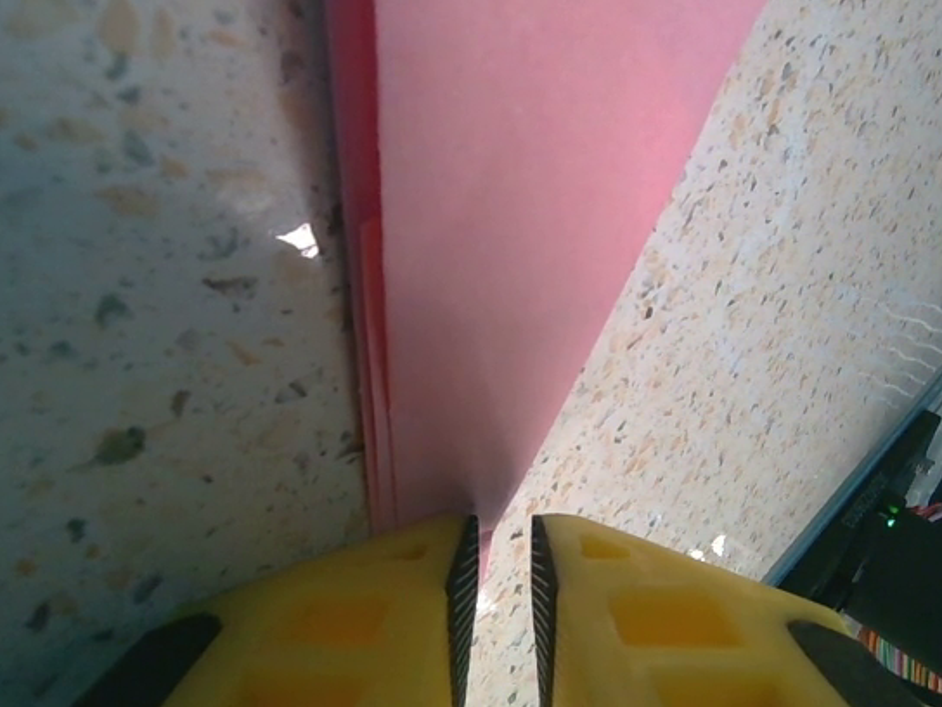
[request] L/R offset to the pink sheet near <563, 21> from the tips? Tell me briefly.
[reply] From here, 0.6 centimeters right.
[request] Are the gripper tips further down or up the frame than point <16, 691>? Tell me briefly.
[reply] In the frame, the gripper tips appear further up.
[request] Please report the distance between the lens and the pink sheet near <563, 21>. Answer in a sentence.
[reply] I'd estimate 6.6 centimeters.
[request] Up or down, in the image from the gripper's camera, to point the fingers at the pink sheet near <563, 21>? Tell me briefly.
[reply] Should be up.
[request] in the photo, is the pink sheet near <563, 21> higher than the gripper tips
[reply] Yes.
